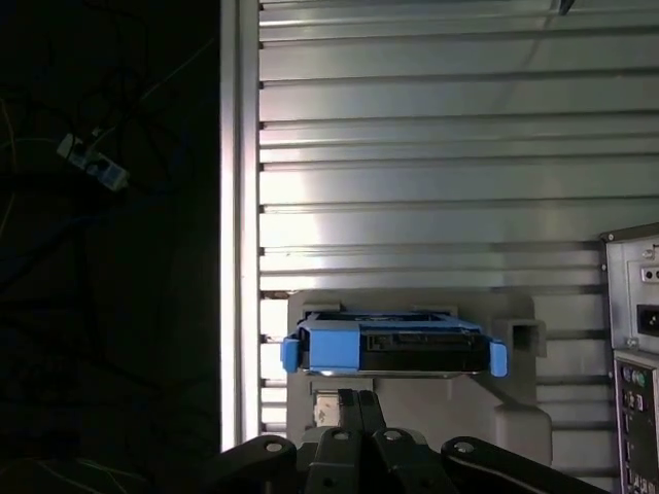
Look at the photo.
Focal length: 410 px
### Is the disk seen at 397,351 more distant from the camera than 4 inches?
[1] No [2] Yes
2

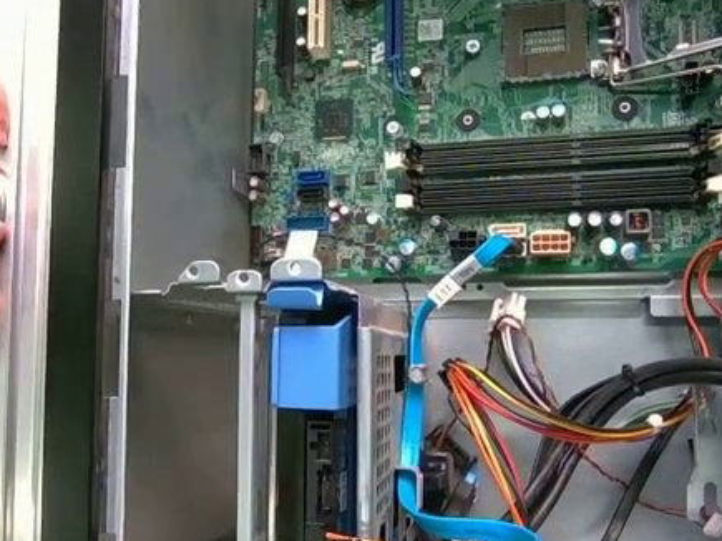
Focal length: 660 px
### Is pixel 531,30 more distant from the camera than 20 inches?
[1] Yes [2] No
2

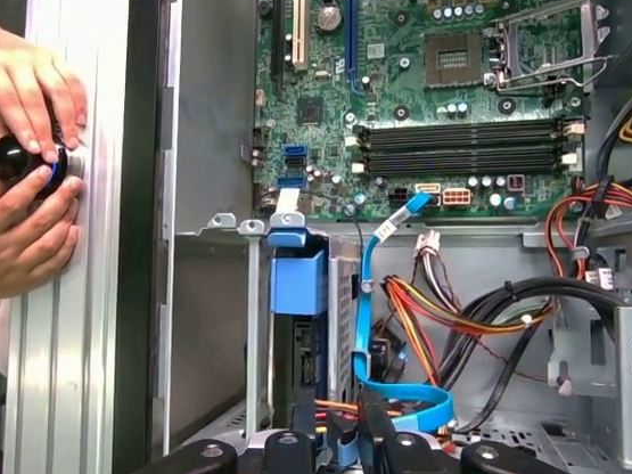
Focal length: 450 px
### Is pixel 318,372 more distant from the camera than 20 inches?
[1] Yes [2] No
2

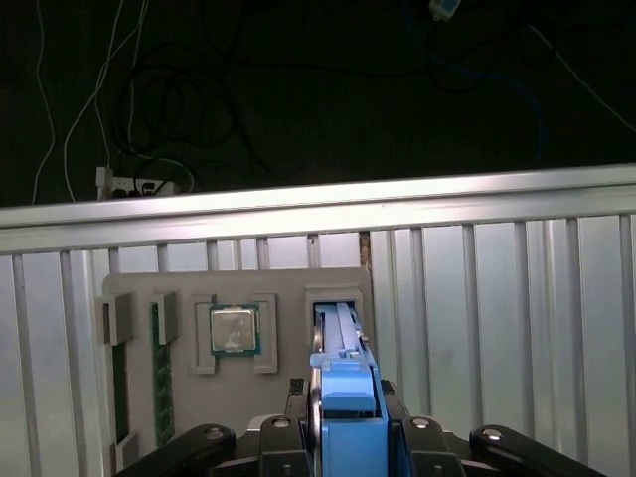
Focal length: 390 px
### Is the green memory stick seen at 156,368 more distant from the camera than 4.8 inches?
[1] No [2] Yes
2

